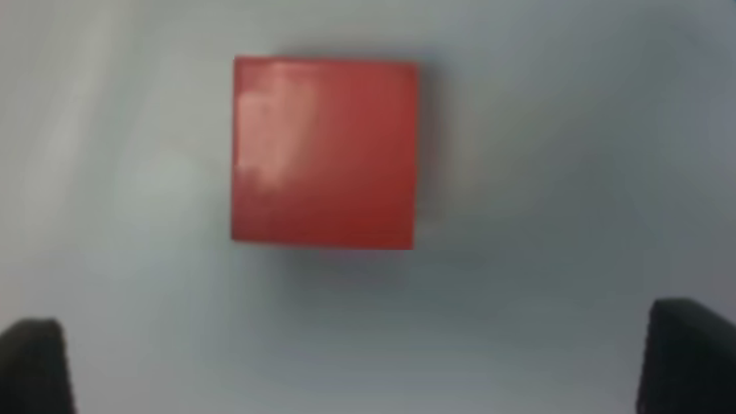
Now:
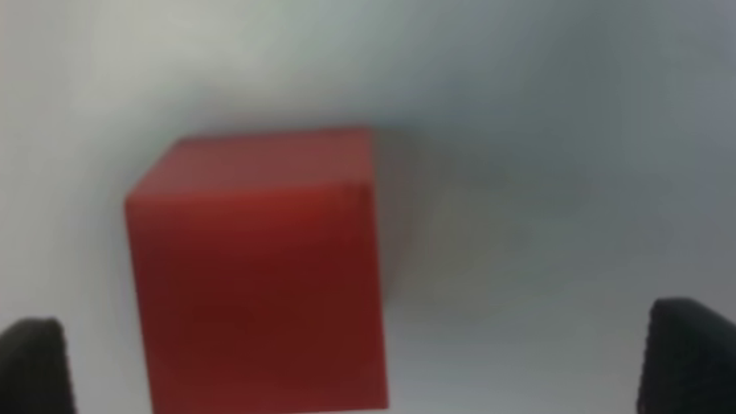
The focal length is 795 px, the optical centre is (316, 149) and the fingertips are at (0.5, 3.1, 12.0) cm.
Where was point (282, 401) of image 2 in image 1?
[330, 231]
